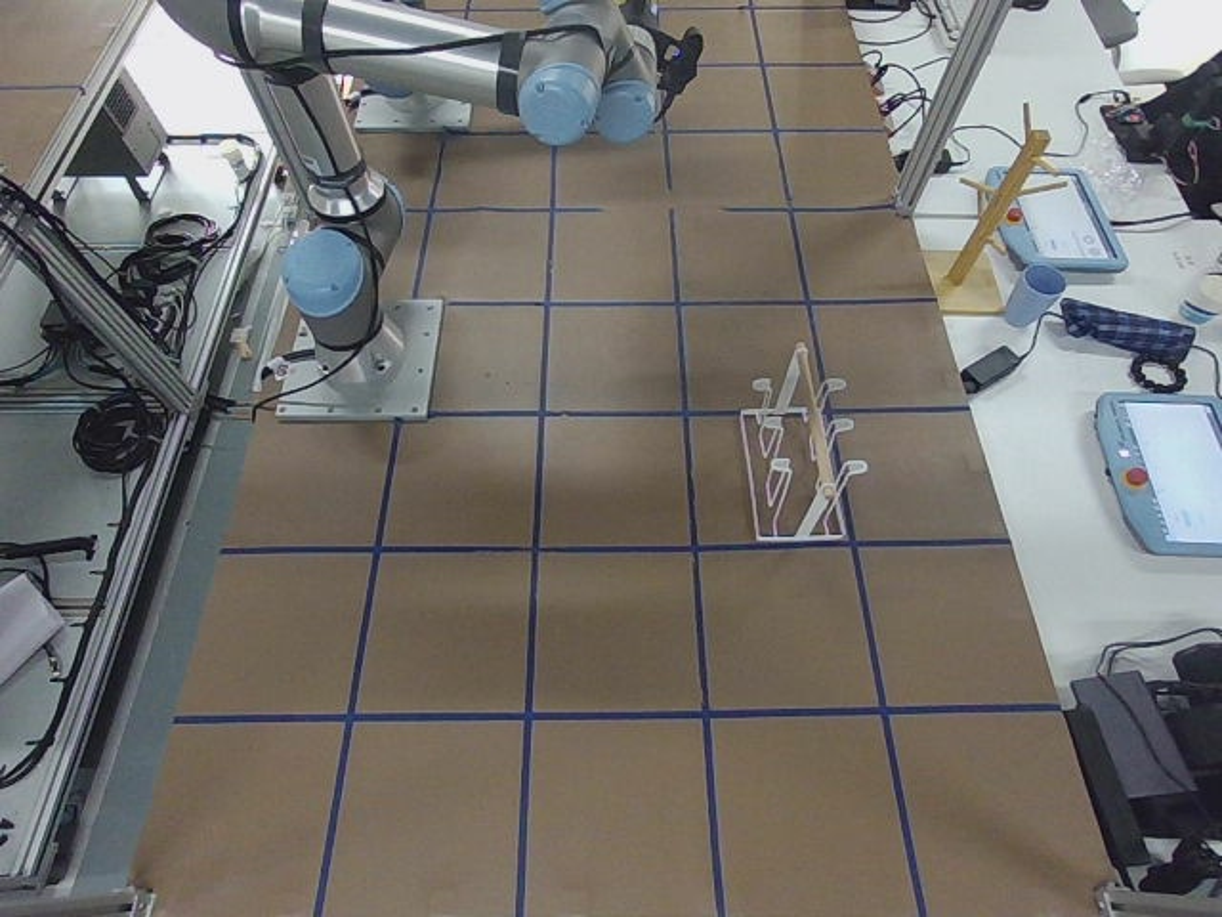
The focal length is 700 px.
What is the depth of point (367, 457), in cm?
114.4
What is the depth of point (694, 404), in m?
1.188
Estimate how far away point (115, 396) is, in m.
1.955
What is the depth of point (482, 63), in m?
0.703
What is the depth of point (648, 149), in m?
1.509
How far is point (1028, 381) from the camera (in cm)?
129.7
